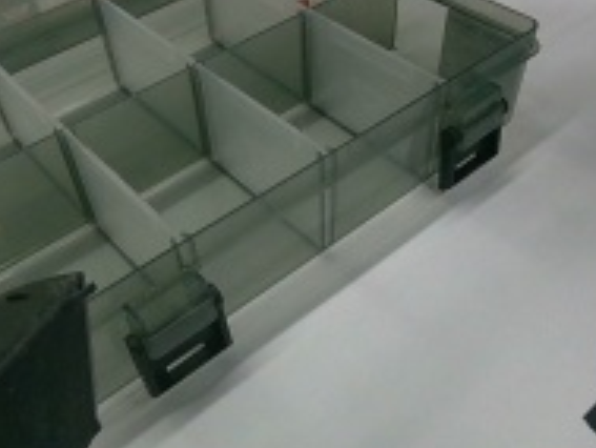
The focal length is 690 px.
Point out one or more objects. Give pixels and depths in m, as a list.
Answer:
- box wall (386,181): 0.220 m

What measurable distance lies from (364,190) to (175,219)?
0.065 m

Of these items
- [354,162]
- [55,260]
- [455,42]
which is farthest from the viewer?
[455,42]

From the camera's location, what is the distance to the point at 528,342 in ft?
0.642

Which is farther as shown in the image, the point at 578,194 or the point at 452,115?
the point at 578,194

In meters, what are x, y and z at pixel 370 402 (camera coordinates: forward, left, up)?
(0.184, -0.020, -0.049)

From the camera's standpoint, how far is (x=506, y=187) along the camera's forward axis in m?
0.241

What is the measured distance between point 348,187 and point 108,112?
0.076m

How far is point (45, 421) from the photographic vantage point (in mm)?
83

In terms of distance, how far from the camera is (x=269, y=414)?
182 mm

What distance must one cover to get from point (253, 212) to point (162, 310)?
0.035 metres

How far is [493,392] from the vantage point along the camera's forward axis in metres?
0.185

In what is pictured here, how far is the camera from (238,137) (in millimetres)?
225

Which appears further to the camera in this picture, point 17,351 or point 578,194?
point 578,194

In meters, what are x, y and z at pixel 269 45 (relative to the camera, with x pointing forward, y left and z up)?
(0.241, 0.010, 0.061)

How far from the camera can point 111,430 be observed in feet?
0.590

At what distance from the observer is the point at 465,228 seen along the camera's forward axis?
22.8cm

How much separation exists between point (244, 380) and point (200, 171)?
0.281ft
